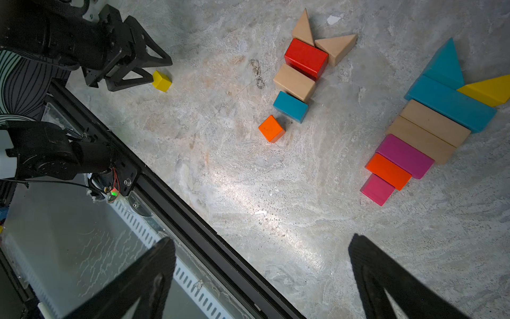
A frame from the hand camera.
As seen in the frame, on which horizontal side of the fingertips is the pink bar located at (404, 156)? right
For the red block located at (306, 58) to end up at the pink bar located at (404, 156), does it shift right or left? right
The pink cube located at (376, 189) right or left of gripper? right
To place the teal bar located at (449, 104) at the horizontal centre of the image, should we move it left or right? left
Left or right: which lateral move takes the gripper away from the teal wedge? left
